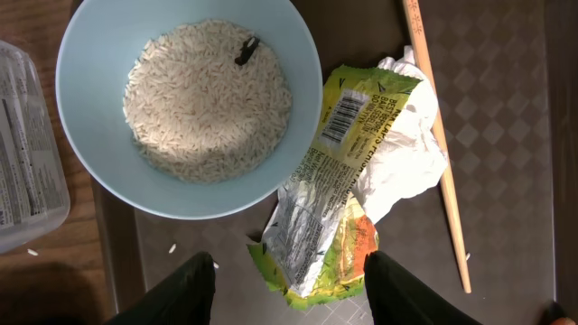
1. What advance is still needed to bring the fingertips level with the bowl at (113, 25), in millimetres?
89 mm
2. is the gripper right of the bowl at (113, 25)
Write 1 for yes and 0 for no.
1
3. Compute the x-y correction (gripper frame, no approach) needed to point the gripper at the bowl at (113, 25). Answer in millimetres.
left 87 mm, then up 70 mm
